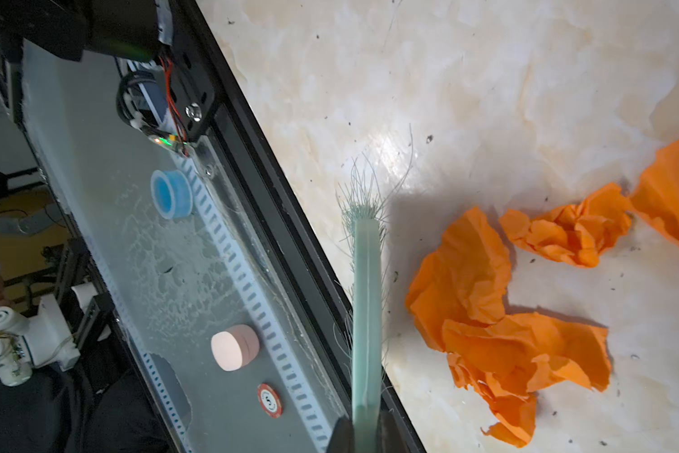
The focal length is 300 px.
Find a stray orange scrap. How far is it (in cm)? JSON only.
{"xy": [571, 234], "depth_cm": 14.8}
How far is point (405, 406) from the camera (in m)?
0.25
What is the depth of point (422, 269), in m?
0.20
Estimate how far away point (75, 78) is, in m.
0.43
